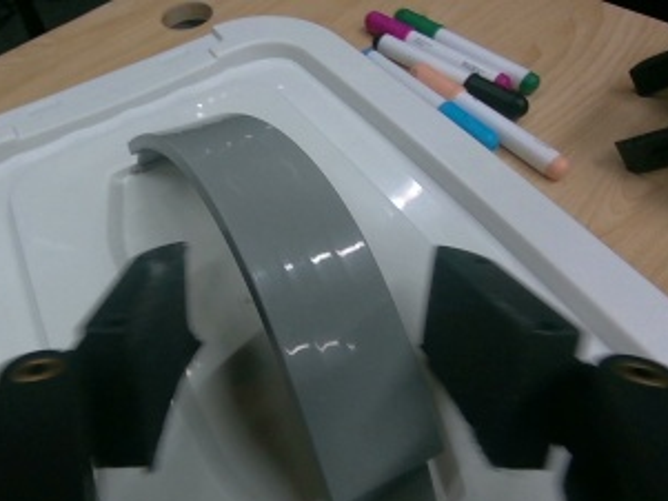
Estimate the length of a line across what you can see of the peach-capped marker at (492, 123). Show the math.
Actual span ~ 13.3 cm
Edges: (410, 68), (565, 172)
Apparent span = sqrt((565 - 410)**2 + (172 - 68)**2) = 187 px
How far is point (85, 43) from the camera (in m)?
0.45
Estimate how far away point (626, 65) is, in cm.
35.6
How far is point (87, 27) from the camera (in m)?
0.46
